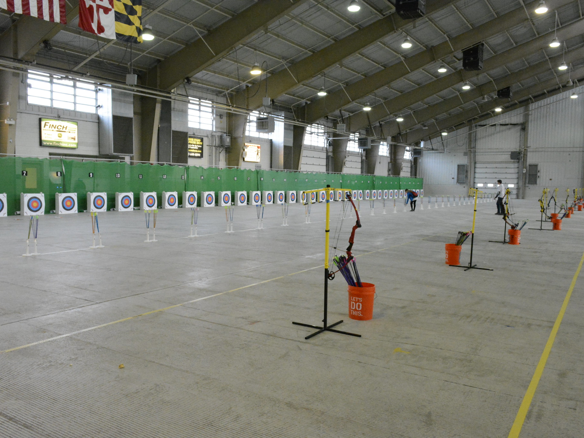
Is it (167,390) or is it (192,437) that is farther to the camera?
(167,390)

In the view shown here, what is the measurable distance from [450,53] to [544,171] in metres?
32.2

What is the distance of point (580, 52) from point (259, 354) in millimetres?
40784

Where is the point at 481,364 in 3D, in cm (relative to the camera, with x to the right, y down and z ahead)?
(198, 152, 471)

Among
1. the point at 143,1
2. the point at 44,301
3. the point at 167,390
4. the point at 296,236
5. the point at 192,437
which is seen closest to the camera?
the point at 192,437

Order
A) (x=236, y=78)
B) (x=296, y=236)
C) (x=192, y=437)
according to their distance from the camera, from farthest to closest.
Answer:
1. (x=236, y=78)
2. (x=296, y=236)
3. (x=192, y=437)

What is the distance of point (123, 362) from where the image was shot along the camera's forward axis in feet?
14.8

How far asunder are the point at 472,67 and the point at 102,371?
30.3 metres

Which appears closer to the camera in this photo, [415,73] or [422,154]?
[415,73]

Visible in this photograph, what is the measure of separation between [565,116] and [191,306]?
57.2m

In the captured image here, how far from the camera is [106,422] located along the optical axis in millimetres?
3356

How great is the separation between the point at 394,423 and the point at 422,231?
50.3 ft

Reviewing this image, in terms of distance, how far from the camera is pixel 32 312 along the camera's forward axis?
6142 millimetres

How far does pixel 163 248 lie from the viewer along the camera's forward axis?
39.5 ft

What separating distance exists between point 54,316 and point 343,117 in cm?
3957

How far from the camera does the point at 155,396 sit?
3.79 m

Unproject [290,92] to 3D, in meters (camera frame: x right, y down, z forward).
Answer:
(-0.13, -10.38, 36.45)

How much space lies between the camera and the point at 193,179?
29.8 metres

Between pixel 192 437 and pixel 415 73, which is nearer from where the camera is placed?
pixel 192 437

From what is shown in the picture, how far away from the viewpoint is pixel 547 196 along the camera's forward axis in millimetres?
53399

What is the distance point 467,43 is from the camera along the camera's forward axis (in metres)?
27.8

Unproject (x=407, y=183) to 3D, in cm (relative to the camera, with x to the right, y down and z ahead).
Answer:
(1494, -462, 5802)

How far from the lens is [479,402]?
151 inches
